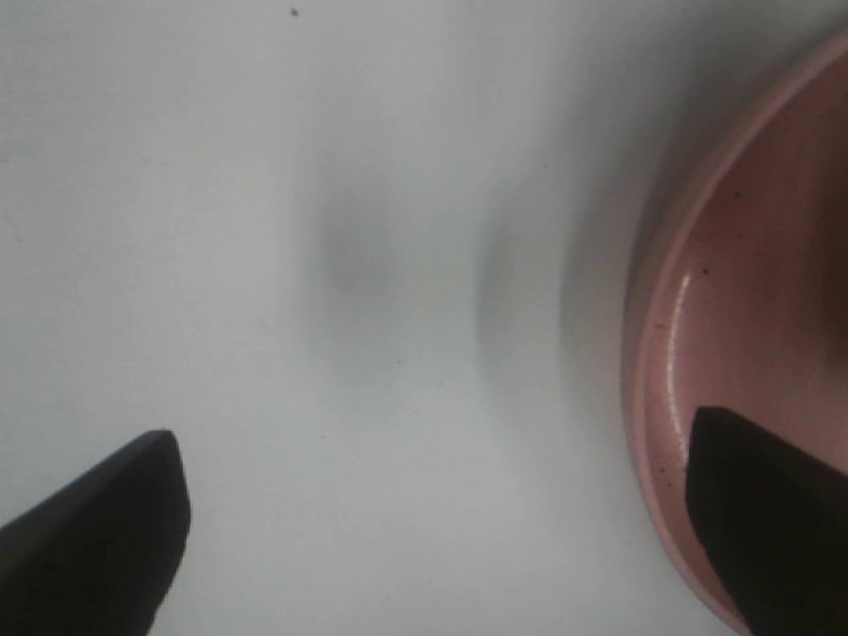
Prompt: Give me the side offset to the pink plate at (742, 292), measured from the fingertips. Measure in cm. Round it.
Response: Roughly 9 centimeters to the right for the pink plate at (742, 292).

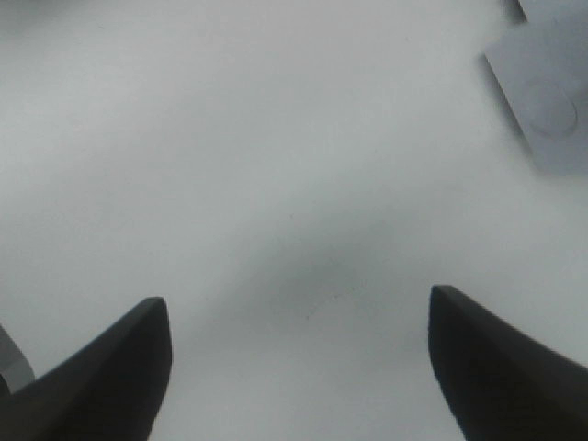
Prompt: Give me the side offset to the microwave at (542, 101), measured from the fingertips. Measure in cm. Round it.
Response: Roughly 13 centimeters to the right for the microwave at (542, 101).

